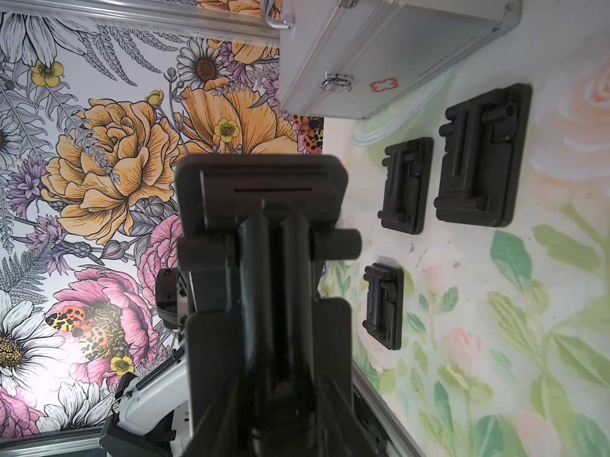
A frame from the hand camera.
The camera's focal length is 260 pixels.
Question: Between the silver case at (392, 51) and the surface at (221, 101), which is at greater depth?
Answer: The surface at (221, 101).

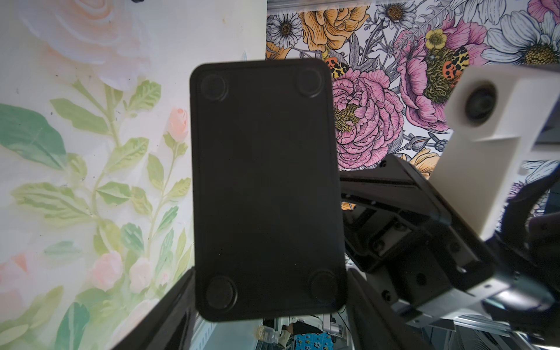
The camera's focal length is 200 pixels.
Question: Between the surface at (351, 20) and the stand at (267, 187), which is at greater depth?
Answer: The surface at (351, 20).

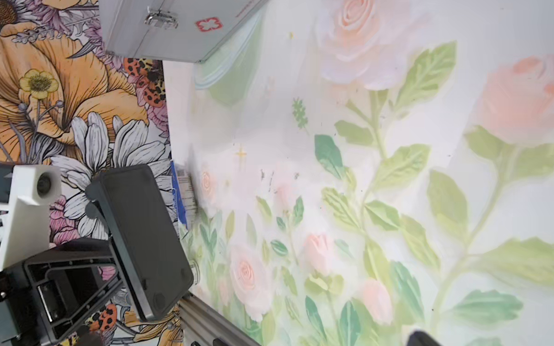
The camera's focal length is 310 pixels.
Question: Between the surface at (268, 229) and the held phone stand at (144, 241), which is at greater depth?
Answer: The surface at (268, 229).

